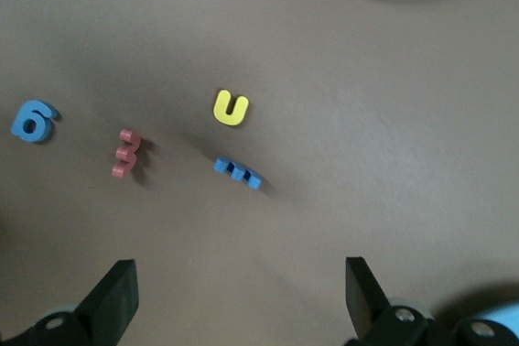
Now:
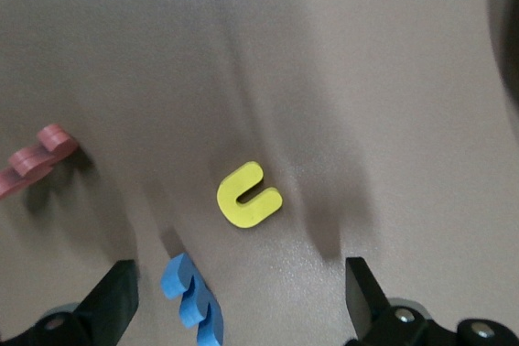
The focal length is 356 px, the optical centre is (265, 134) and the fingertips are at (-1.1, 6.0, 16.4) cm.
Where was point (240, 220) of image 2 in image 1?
[233, 121]
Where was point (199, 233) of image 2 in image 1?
[220, 141]
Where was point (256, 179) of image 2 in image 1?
[228, 97]
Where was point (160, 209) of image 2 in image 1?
[196, 143]
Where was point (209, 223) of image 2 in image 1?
[220, 134]
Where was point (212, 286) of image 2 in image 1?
[244, 164]
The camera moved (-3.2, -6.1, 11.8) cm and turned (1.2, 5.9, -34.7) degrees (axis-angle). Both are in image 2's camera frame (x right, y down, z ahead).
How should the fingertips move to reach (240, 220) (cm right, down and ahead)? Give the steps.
Match in image 1: (233, 121)
Lens distortion: small
Without the rotation = (233, 121) rotated by (-1.2, -5.9, 34.7) degrees = (209, 101)
Shift in y = 101 - 220 = -119 px
Pixels from centre = 101 - 134 = -33 px
Depth = (focal length · move down - pixels from centre · move ahead) / shift = (356 · (-6.1) - (-33) · 11.8) / (-119) = (-2171.6 - (-389.4)) / (-119) = -1782.2 / (-119) = 15.0 cm
Right of the camera = (x - centre x) · depth / focal length = (240 - 265) · 15.0 / 356 = -1.1 cm
Down from the camera = (y - centre y) · depth / focal length = (220 - 134) · 15.0 / 356 = 3.6 cm
Offset = (right, down, depth) - fingertips = (-1.1, 3.6, 15.0) - (-1.1, 6.0, 16.4) = (0.0, -2.4, -1.4) cm
Would closing now pinch that exact spot? no
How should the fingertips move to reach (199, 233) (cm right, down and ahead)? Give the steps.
Match in image 1: (220, 141)
Lens distortion: small
Without the rotation = (220, 141) rotated by (-1.2, -5.9, 34.7) degrees = (186, 110)
Shift in y = 110 - 233 = -123 px
Pixels from centre = 110 - 134 = -24 px
Depth = (focal length · move down - pixels from centre · move ahead) / shift = (356 · (-6.1) - (-24) · 11.8) / (-123) = (-2171.6 - (-283.2)) / (-123) = -1888.4 / (-123) = 15.4 cm
Right of the camera = (x - centre x) · depth / focal length = (199 - 265) · 15.4 / 356 = -2.9 cm
Down from the camera = (y - centre y) · depth / focal length = (233 - 134) · 15.4 / 356 = 4.3 cm
Offset = (right, down, depth) - fingertips = (-2.9, 4.3, 15.4) - (-1.1, 6.0, 16.4) = (-1.8, -1.7, -1.0) cm
Would closing now pinch that exact spot? maybe
